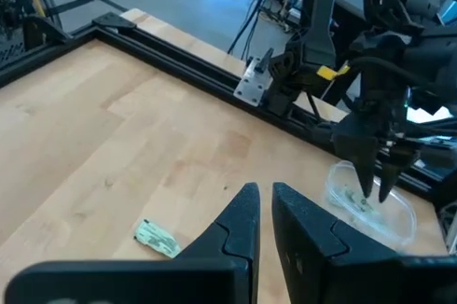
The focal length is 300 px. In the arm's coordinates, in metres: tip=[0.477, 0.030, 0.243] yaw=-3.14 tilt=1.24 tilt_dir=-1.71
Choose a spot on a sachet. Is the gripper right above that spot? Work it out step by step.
Sachet: at (157, 237)
Where the gripper would land: below the image
Offset right in the image ~ -0.012 m
Offset up in the image ~ 0.113 m
Image right, in the arm's axes = (cos(yaw), sin(yaw)) = (cos(-3.14), sin(-3.14)) = (-1.000, -0.002)
Image up, in the arm's axes = (-sin(yaw), cos(yaw)) = (0.002, -1.000)
Move = offset right * image right + offset up * image up = -0.012 * (-1.000, -0.002) + 0.113 * (0.002, -1.000) = (0.012, -0.113) m
New position = tip + move = (0.477, 0.030) + (0.012, -0.113) = (0.489, -0.083) m
Length of the move = sqrt(0.012**2 + (-0.113)**2) = 0.114 m
Lined up (within 0.02 m)? 0.114 >= 0.02, so no
